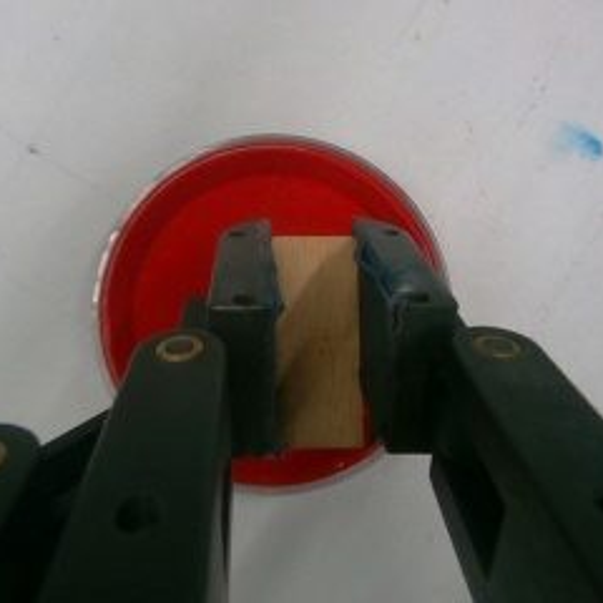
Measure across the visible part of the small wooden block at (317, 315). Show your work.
Actual size ≈ 3.6 cm
Opposite edges: (313, 238), (324, 448)
Size in pixels = √((324 − 313)² + (448 − 238)²) = 210 px
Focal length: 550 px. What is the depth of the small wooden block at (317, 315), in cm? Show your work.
Depth = focal length × actual size / size in pixels = 550 × 3.6 / 210 = 9.4 cm
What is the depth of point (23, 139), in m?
0.138
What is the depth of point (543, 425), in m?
0.058
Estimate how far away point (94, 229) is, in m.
0.137
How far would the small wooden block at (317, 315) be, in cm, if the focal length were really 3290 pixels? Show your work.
Depth = focal length × actual size / size in pixels = 3290 × 3.6 / 210 = 56.4 cm
